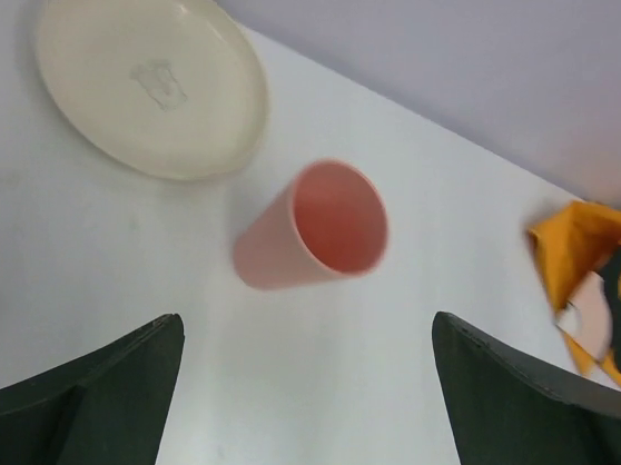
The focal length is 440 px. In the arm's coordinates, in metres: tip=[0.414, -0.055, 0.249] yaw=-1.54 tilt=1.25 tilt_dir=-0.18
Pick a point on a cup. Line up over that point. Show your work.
Cup: pixel (323, 233)
Going straight down, the gripper lands at: (147, 371)
Offset right in the image ≈ 0.116 m
Offset up in the image ≈ 0.115 m
Image right, in the arm's axes = (cos(yaw), sin(yaw)) = (cos(-1.54), sin(-1.54)) = (0.031, -1.000)
Image up, in the arm's axes = (-sin(yaw), cos(yaw)) = (1.000, 0.031)
Move = offset right × image right + offset up × image up = 0.116 × (0.031, -1.000) + 0.115 × (1.000, 0.031) = (0.119, -0.112) m
Goal = tip + move = (0.414, -0.055) + (0.119, -0.112) = (0.533, -0.167) m
Length of the move = √(0.119² + (-0.112)²) = 0.163 m
Lined up before moving (within 0.02 m)? 0.163 ≥ 0.02, so no
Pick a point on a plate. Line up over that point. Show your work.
Plate: pixel (157, 80)
Going straight down, the gripper lands at: (147, 371)
Offset right in the image ≈ -0.023 m (measured in the arm's xy plane; from this camera angle, the point appears right of the landing spot)
Offset up in the image ≈ 0.259 m
Image right, in the arm's axes = (cos(yaw), sin(yaw)) = (cos(-1.54), sin(-1.54)) = (0.031, -1.000)
Image up, in the arm's axes = (-sin(yaw), cos(yaw)) = (1.000, 0.031)
Move = offset right × image right + offset up × image up = -0.023 × (0.031, -1.000) + 0.259 × (1.000, 0.031) = (0.258, 0.031) m
Goal = tip + move = (0.414, -0.055) + (0.258, 0.031) = (0.672, -0.024) m
Length of the move = √(0.258² + 0.031²) = 0.260 m
Lined up before moving (within 0.02 m)? 0.260 ≥ 0.02, so no
